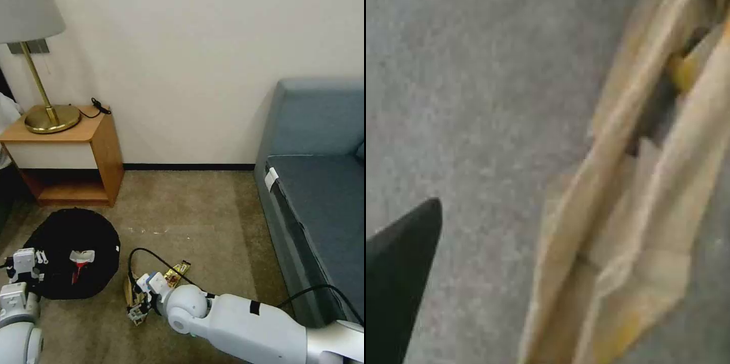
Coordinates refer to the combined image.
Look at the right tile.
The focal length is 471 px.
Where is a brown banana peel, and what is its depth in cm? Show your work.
Position in the image: (654, 161)
Endpoints: (596, 108), (726, 152)
Size in the image = √((726 − 596)² + (152 − 108)²) = 137 px
Actual size ≈ 6.9 cm
Distance from the camera = focal length × actual size / size in the image = 471 × 6.9 / 137 = 23.7 cm
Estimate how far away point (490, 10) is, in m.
0.283
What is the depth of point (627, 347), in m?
0.222
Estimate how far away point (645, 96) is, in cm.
22.3
